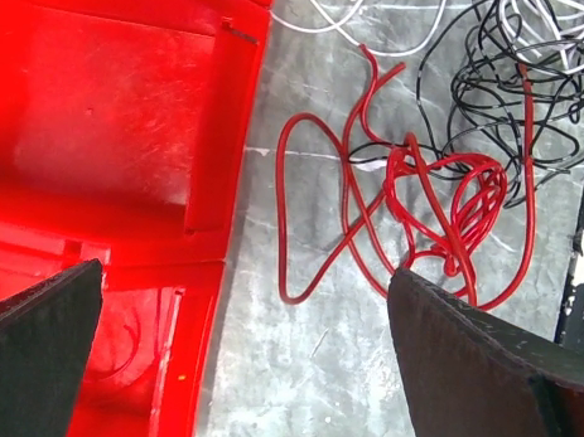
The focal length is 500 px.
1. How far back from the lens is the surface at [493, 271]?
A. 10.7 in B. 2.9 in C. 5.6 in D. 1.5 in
A
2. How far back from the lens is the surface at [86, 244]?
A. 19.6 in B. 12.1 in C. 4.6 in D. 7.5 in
D
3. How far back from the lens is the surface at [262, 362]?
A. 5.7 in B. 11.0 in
B
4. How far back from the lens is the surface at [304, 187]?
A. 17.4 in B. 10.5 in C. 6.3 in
B
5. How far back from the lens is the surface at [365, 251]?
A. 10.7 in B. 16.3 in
A
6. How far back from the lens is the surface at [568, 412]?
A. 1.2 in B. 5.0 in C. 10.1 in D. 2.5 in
D
